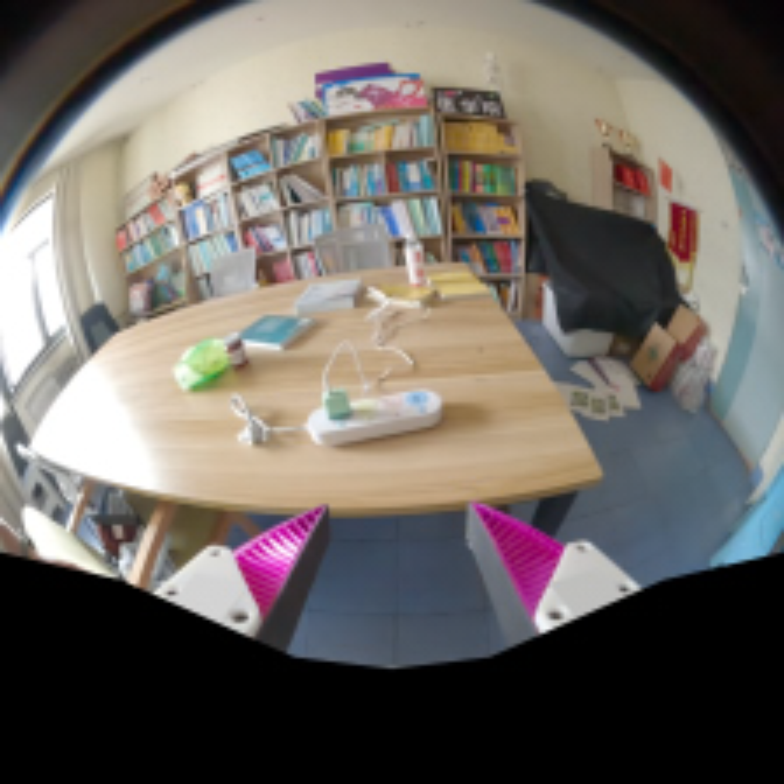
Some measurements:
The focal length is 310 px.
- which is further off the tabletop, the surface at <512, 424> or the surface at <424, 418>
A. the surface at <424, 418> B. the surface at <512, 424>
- A
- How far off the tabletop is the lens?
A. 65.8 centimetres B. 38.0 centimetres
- B
